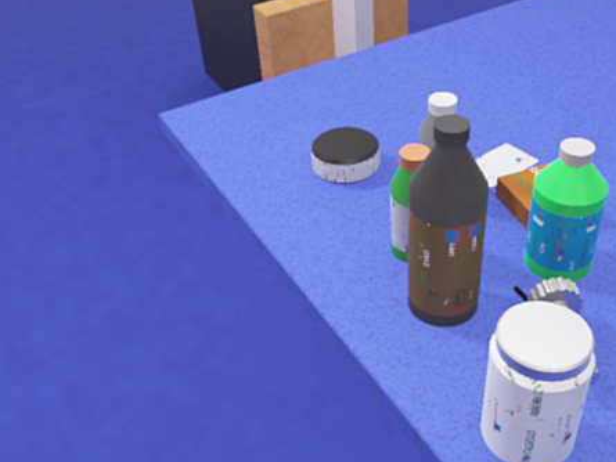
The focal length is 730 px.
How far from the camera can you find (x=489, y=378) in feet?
1.808

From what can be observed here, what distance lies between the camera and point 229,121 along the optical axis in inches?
40.74

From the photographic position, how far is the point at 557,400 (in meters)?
0.513

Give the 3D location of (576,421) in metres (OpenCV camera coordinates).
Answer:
(0.201, 0.142, 0.544)

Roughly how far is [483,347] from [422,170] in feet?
0.593

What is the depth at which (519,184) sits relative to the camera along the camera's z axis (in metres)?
0.819

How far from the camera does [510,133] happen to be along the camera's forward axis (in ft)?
3.132

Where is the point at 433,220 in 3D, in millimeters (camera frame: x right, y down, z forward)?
(108, -9, 622)

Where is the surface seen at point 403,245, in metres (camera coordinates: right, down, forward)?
(0.100, 0.015, 0.760)

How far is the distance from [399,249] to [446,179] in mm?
176

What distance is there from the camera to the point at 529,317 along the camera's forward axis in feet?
1.758

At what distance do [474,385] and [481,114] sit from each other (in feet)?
1.550

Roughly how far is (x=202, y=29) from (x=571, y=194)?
7.328 feet

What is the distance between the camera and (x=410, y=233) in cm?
65.9

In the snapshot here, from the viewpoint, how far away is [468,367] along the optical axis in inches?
25.92

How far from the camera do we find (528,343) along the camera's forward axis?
20.33 inches
